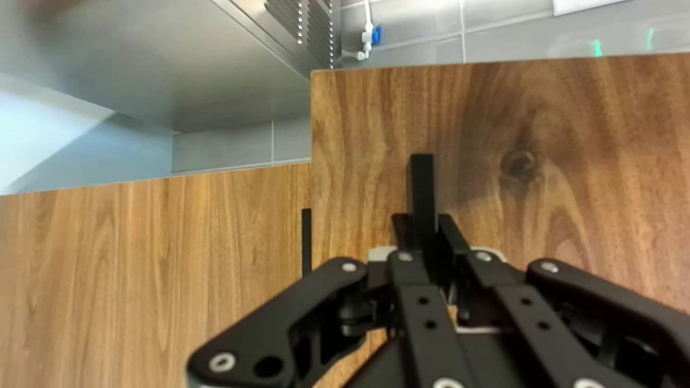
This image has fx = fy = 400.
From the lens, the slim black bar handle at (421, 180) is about 15 cm away.
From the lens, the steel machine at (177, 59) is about 53 cm away.
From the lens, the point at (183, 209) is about 48 cm away.
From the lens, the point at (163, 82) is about 60 cm away.
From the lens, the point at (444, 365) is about 7 cm away.
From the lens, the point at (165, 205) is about 49 cm away.
